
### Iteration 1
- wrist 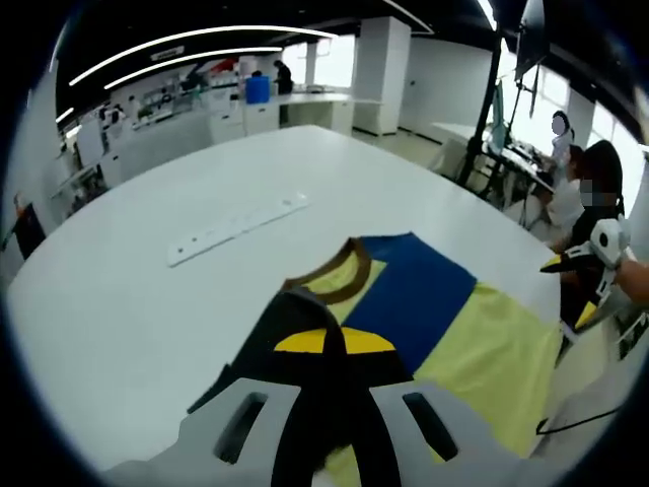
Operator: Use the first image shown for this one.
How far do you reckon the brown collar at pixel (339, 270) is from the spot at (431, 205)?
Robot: 30.5 cm
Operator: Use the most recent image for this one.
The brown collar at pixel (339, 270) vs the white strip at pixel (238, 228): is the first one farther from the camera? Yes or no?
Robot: no

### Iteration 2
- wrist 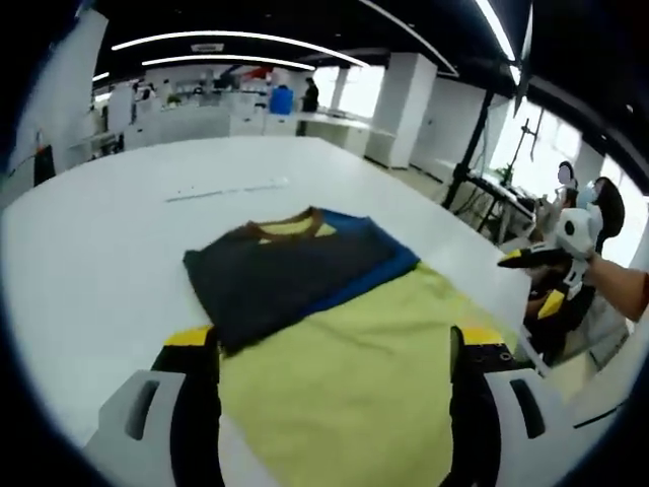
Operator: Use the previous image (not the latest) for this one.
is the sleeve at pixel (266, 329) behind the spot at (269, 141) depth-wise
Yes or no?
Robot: no

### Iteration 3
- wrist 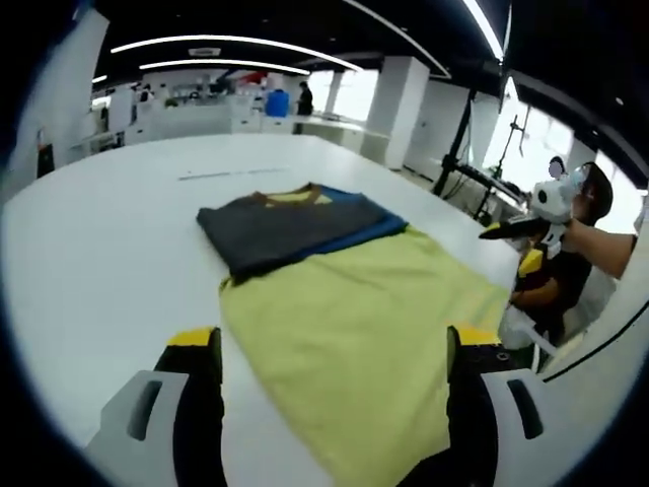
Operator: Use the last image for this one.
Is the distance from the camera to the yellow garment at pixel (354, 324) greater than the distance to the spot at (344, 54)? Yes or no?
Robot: no

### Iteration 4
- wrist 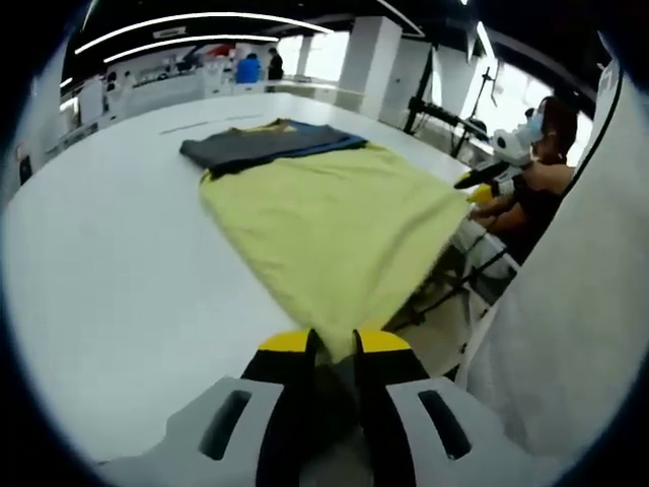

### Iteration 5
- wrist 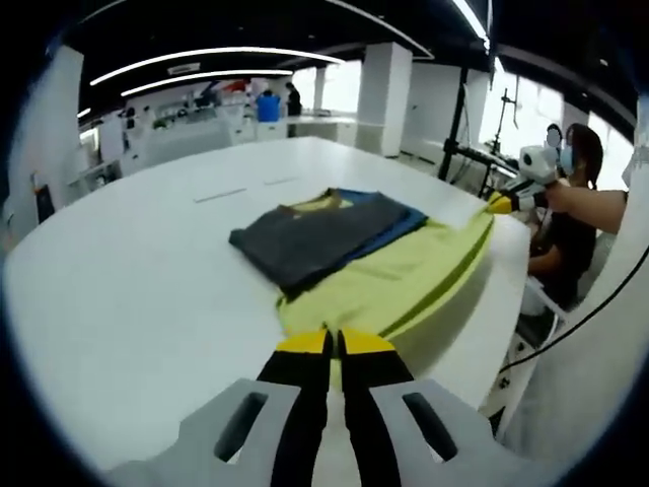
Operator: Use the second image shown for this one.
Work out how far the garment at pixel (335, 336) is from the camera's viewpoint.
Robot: 21.6 cm
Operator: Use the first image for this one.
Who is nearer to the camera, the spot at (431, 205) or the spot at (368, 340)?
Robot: the spot at (368, 340)
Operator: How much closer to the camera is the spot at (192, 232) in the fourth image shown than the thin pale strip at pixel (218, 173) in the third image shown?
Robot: 26.9 cm
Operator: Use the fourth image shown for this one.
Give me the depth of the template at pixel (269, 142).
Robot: 33.2 cm
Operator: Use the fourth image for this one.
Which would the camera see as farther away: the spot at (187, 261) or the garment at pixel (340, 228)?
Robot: the garment at pixel (340, 228)
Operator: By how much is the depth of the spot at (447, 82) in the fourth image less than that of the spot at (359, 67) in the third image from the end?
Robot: 123.2 cm
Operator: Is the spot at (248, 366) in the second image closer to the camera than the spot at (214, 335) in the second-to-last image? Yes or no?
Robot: no
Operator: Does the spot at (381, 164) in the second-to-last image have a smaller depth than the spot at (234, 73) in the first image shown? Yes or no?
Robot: yes
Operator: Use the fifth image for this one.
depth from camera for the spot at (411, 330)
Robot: 21.0 cm
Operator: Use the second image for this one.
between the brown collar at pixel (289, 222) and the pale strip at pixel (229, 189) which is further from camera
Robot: the pale strip
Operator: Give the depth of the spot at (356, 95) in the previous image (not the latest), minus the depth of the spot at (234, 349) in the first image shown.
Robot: 318.3 cm
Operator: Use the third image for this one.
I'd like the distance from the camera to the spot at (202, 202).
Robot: 33.0 cm
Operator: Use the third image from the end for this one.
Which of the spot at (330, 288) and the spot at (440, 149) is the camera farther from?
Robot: the spot at (440, 149)
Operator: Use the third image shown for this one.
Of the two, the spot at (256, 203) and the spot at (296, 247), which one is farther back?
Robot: the spot at (256, 203)
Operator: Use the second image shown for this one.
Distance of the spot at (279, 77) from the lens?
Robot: 470.0 cm
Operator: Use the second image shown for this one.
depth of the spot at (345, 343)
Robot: 21.2 cm
